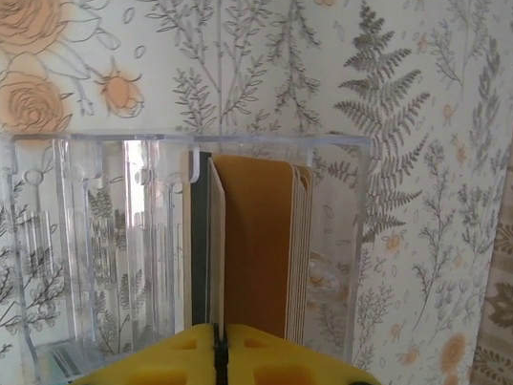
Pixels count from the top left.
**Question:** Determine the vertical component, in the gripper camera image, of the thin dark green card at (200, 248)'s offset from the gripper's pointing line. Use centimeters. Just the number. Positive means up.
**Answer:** 0.6

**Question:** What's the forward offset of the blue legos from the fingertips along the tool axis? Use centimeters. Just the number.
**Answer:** Not found.

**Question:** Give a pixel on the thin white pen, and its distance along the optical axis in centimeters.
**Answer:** Thin white pen not found.

